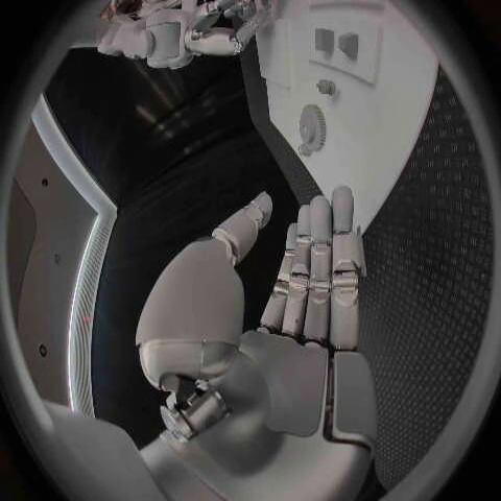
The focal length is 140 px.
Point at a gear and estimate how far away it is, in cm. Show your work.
Location: (311, 129)
Endpoints: (312, 153), (313, 105)
Apparent span = √((313 - 312)² + (153 - 105)²) = 48 px
True span ≈ 6.3 cm
Depth = focal length · true span / apparent span = 140 · 6.3 / 48 = 18.4 cm
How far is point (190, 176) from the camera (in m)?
1.19
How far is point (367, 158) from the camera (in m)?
0.11
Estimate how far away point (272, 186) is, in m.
1.04
